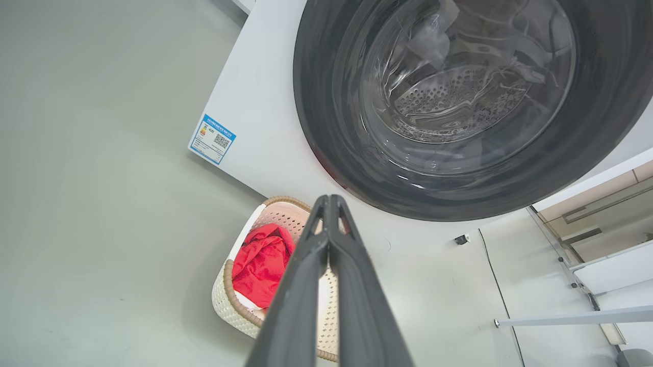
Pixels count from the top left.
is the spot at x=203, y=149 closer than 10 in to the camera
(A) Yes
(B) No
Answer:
(B) No
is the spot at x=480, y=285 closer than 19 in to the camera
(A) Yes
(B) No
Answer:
(B) No
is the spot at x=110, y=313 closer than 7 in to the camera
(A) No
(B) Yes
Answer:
(A) No
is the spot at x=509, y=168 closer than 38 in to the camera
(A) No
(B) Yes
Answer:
(B) Yes
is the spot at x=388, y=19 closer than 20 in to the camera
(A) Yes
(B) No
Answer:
(A) Yes
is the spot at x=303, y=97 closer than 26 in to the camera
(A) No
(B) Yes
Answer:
(B) Yes
